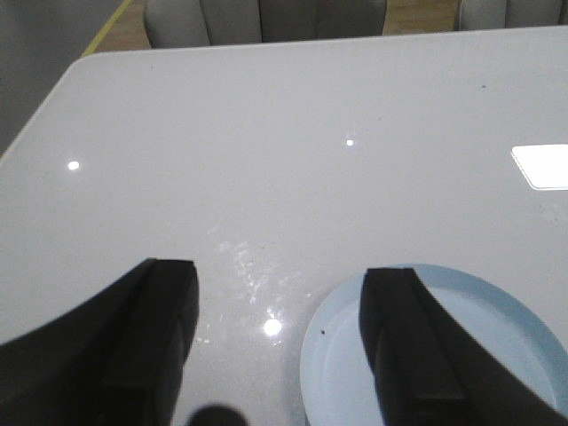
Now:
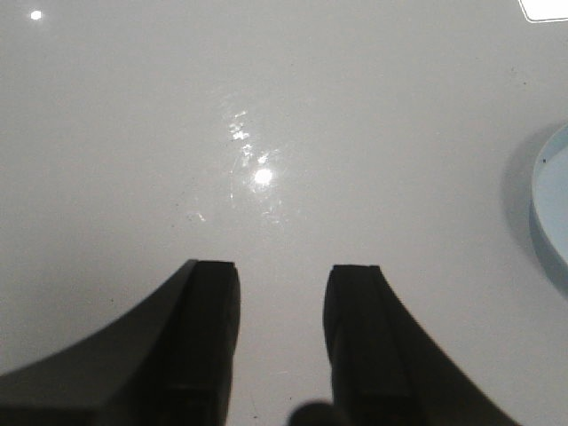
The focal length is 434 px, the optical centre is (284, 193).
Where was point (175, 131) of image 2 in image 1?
[194, 250]
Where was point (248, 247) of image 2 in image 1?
[262, 380]
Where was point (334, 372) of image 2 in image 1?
on the gripper
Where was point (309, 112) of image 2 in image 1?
[332, 237]
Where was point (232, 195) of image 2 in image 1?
[248, 319]
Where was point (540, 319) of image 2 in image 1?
out of view
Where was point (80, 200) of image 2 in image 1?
hidden
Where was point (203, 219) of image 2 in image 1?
[214, 344]
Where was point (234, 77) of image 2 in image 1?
[259, 202]
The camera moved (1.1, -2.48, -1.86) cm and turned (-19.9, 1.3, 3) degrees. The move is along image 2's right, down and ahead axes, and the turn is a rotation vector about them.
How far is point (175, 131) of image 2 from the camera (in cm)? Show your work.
In image 1: (194, 250)
Lens distortion: small
With the camera's turn undone = (194, 250) rotated by (19.9, -1.3, -3) degrees = (181, 102)
Disparity in y = 102 - 131 = -29 px
Pixels from centre = 102 - 193 = -91 px
Depth = (focal length * move down - pixels from centre * move ahead) / disparity = (434 * (-2.48) - (-91) * (-1.86)) / (-29) = (-1076.32 - 169.26) / (-29) = -1245.58 / (-29) = 43.0 cm
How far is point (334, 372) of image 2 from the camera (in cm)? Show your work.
In image 1: it moves with the camera, so can't triangulate
Depth by eye ≈ 9.6 cm
